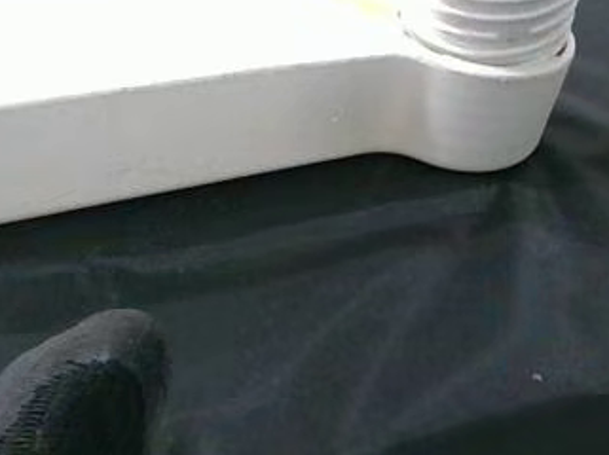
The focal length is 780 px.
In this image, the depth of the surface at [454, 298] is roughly 0.209 metres.
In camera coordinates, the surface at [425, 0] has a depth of 0.219 metres.
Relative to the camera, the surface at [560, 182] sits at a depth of 0.248 metres.
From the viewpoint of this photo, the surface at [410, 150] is 0.245 metres away.
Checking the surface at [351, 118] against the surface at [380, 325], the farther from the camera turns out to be the surface at [351, 118].
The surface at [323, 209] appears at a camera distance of 0.236 metres.
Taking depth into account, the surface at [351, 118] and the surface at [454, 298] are 0.064 metres apart.
